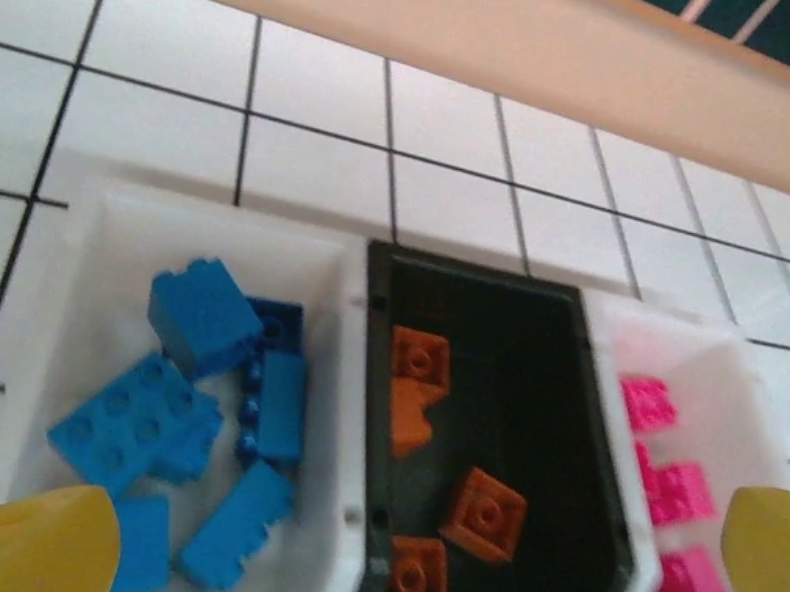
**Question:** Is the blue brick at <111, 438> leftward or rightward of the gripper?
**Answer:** Left

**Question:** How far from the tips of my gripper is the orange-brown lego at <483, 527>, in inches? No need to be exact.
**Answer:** Approximately 9 in

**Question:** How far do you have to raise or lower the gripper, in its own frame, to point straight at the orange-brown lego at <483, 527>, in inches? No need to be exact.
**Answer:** Down: 6 in

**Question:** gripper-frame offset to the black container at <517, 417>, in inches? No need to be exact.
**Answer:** Right: 2 in, down: 6 in and forward: 8 in

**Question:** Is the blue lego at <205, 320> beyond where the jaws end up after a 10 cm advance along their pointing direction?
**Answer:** Yes

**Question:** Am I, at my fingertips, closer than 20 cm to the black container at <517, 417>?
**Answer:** No

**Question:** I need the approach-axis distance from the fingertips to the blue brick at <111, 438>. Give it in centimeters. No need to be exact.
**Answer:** Approximately 11 cm

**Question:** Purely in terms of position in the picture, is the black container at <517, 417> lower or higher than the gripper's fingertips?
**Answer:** Higher

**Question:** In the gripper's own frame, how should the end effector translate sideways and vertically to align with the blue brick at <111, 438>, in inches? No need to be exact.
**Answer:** Left: 4 in and down: 3 in

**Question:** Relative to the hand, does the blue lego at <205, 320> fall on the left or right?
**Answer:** Left

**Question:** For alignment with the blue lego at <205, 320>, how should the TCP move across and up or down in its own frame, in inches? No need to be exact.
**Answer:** Left: 3 in and down: 2 in

